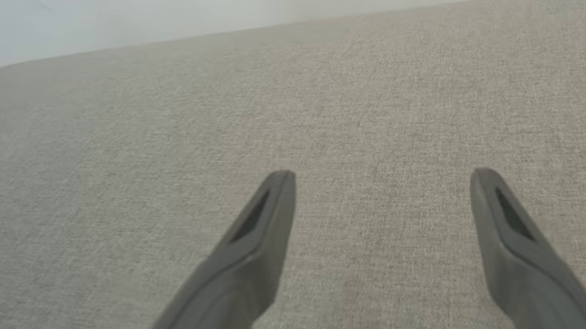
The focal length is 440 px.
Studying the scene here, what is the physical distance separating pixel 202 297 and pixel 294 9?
49.9 cm

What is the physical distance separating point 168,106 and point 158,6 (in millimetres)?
368

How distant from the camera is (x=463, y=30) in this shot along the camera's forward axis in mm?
258

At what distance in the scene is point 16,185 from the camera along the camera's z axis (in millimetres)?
272

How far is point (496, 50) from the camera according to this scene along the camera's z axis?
22.2cm

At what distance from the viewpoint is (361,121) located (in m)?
0.210

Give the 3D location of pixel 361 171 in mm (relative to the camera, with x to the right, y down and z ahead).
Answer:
(29, 3, 183)

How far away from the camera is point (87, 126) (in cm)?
30.1

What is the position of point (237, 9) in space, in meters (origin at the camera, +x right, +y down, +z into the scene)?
(-0.067, -0.192, 0.562)

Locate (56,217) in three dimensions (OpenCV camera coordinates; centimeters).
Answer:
(-10.8, 2.4, 23.5)

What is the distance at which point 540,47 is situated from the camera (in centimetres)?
21.1

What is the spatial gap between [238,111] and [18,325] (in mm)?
131

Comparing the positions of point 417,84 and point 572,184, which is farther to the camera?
point 417,84

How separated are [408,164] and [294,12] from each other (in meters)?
0.405

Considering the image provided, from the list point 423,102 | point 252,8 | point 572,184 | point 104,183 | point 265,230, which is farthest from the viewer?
point 252,8

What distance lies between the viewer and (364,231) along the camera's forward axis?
0.525ft

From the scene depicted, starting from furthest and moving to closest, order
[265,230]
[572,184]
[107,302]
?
[107,302], [572,184], [265,230]

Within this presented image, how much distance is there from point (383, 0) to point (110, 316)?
42.1cm

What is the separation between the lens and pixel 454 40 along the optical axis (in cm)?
24.8

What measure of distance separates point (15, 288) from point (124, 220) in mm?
47

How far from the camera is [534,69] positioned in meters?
0.196

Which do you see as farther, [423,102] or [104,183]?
[104,183]

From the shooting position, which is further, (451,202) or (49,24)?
(49,24)
